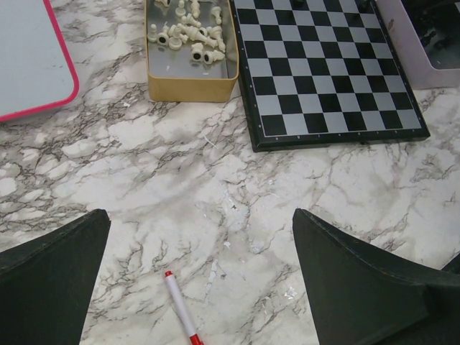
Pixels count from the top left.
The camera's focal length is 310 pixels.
Looking at this frame, should the TCP go left to align with the board at column 327, row 93? Return a boolean.
Answer:
False
How far do I shift left or right to line up with the red-and-white pen in inches?
Answer:
1.5 to the left
